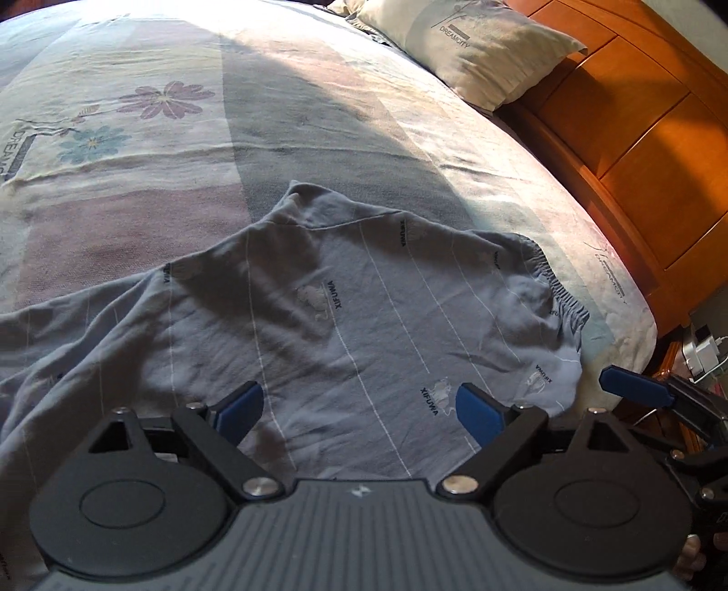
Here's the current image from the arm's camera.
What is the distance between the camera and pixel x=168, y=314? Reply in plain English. Looks like 6.2 inches.
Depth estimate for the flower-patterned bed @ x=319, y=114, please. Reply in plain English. Roughly 14.1 inches from the viewpoint.
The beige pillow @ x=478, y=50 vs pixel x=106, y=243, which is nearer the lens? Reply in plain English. Pixel x=106, y=243, by the look of it.
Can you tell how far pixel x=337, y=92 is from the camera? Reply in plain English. The camera is 16.4 inches from pixel x=337, y=92.
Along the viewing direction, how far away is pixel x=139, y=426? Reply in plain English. Depth: 3.1 inches.
